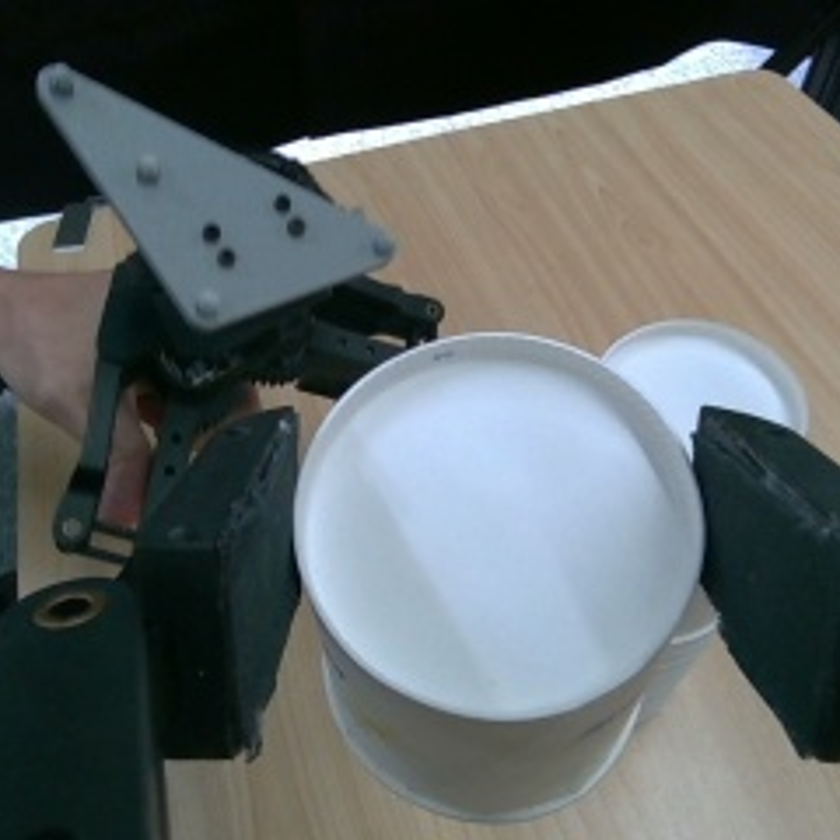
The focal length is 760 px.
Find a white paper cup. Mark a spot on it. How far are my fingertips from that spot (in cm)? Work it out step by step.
Where the fingertips would meet: at (489, 463), depth ≈ 11.2 cm
White paper cup: at (498, 512), depth ≈ 9.2 cm
Ahead = object depth - fingertip depth = 9.2 - 11.2 = -2.0 cm
Right of the fingertips ≈ 0.0 cm
Down from the fingertips ≈ 0.5 cm
Distance = sqrt(ahead^2 + right^2 + down^2) = sqrt((-2.0)^2 + 0.0^2 + 0.5^2) = 2.1 cm
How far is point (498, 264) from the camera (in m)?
0.49
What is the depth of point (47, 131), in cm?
118.0
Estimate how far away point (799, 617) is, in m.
0.08
